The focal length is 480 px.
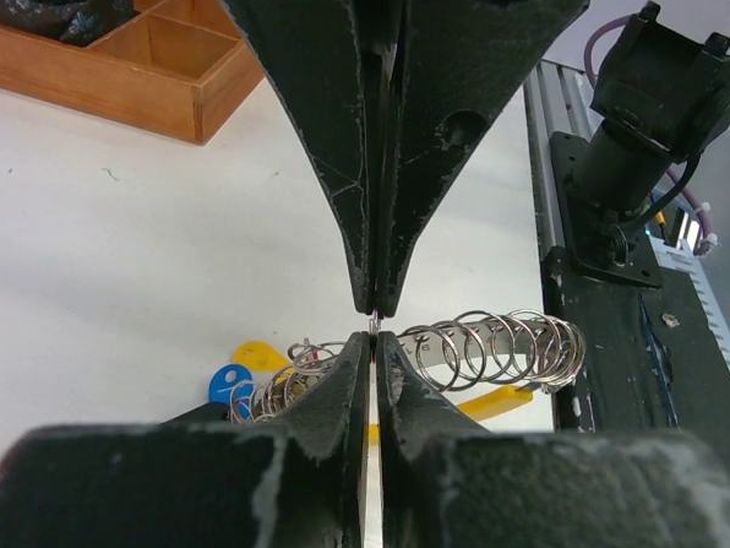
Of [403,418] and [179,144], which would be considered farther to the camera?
[179,144]

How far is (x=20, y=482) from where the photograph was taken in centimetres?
3.2

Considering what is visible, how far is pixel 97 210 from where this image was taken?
0.996 feet

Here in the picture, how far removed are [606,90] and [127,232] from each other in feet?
1.11

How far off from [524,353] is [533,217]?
0.26 meters

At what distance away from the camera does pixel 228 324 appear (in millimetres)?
264

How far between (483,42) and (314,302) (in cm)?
22.9

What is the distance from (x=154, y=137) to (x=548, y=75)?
47.6 cm

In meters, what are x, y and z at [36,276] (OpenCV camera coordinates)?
(-0.179, 0.001, 0.262)

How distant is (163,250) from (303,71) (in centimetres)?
24.2

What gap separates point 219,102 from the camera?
37.1cm

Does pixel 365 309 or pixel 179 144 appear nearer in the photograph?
pixel 365 309

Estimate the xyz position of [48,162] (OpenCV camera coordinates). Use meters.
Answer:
(-0.213, -0.075, 0.324)

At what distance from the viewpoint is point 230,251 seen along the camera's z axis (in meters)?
0.30

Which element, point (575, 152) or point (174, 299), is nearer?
point (174, 299)

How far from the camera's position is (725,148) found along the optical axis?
0.55 metres

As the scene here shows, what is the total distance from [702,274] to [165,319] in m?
0.39

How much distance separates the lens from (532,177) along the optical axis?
429mm

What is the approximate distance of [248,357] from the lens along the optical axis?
0.822 ft

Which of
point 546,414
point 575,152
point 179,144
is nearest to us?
point 546,414

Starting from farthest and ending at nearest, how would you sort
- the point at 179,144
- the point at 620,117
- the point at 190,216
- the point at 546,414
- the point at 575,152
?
1. the point at 575,152
2. the point at 179,144
3. the point at 620,117
4. the point at 190,216
5. the point at 546,414

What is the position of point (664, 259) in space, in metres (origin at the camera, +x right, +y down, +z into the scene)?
(0.240, -0.012, 0.374)

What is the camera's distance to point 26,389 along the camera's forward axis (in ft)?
0.72
